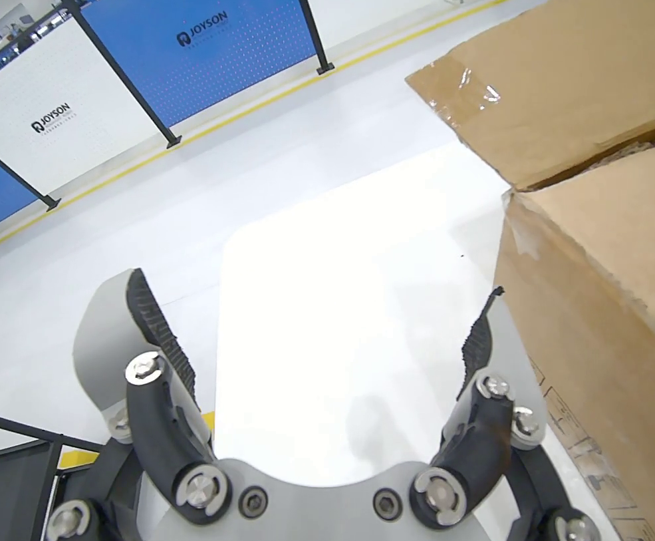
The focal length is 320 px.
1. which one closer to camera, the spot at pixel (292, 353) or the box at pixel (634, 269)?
box at pixel (634, 269)
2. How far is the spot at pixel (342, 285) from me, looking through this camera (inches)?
14.3
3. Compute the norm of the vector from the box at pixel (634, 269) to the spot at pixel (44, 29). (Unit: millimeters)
3301
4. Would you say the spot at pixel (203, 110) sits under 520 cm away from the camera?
yes
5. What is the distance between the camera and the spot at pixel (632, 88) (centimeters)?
16.5
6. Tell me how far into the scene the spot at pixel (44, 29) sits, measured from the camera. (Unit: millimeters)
2027
